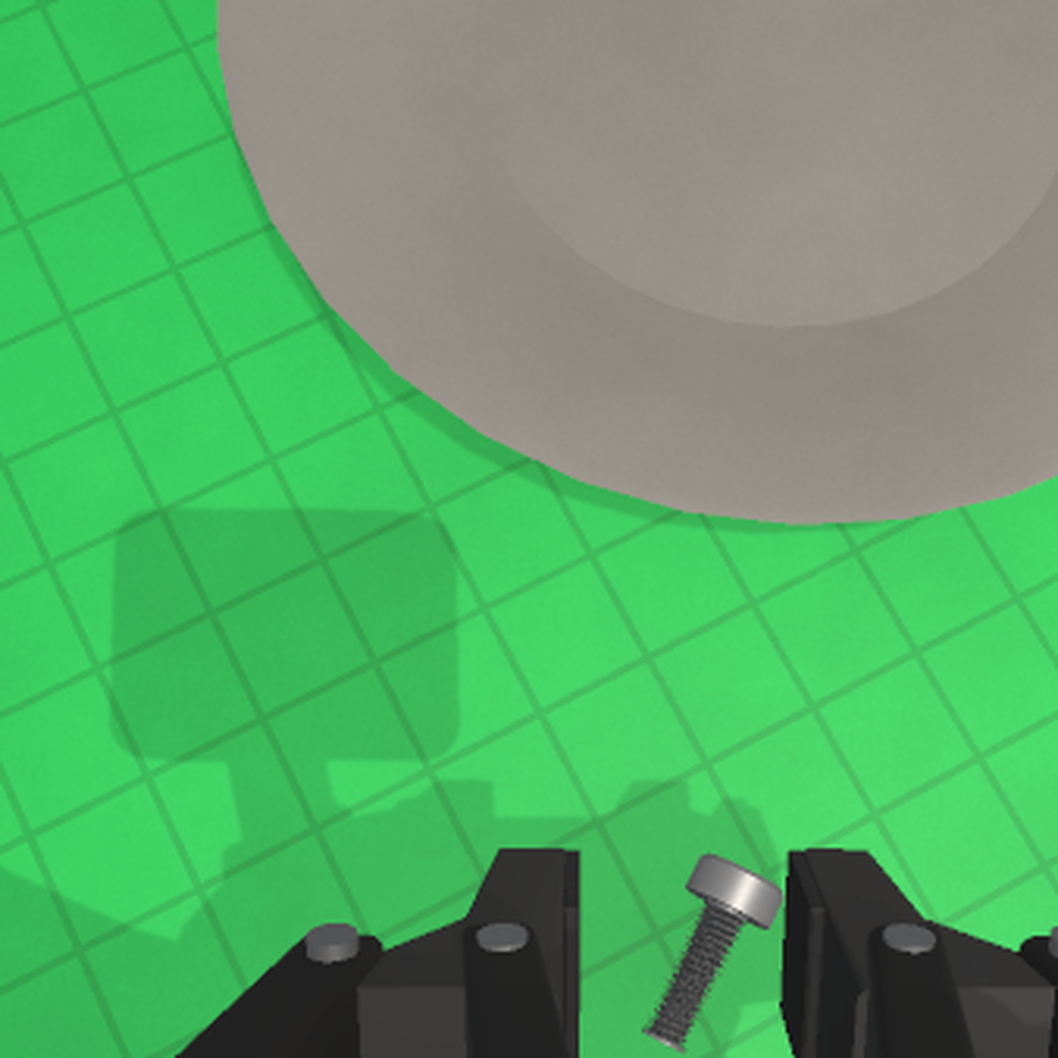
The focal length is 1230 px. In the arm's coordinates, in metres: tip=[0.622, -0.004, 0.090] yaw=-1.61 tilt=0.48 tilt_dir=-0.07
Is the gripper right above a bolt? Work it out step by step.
Bolt: at (712, 931)
Where the gripper would land: (647, 937)
Error right in the picture ≈ 0.010 m
Error up in the picture ≈ 0.000 m
Picture right, in the arm's axes = (cos(yaw), sin(yaw)) = (cos(-1.61), sin(-1.61)) = (-0.039, -0.999)
Picture up, in the arm's axes = (-sin(yaw), cos(yaw)) = (0.999, -0.039)
Move = error right × picture right + error up × picture up = 0.010 × (-0.039, -0.999) + 0.000 × (0.999, -0.039) = (0.000, -0.010) m
Goal = tip + move = (0.622, -0.004) + (0.000, -0.010) = (0.622, -0.014) m
Distance to move = √(0.000² + (-0.010)²) = 0.010 m
Lined up (within 0.02 m)? 0.010 < 0.02, so yes
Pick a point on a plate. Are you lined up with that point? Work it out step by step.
Plate: at (793, 186)
Where the gripper would land: (647, 937)
Error right in the picture ≈ 0.029 m
Error up in the picture ≈ 0.139 m
Picture right, in the arm's axes = (cos(yaw), sin(yaw)) = (cos(-1.61), sin(-1.61)) = (-0.039, -0.999)
Picture up, in the arm's axes = (-sin(yaw), cos(yaw)) = (0.999, -0.039)
Move = error right × picture right + error up × picture up = 0.029 × (-0.039, -0.999) + 0.139 × (0.999, -0.039) = (0.138, -0.034) m
Goal = tip + move = (0.622, -0.004) + (0.138, -0.034) = (0.760, -0.038) m
Distance to move = √(0.138² + (-0.034)²) = 0.142 m
Lined up (within 0.02 m)? 0.142 ≥ 0.02, so no
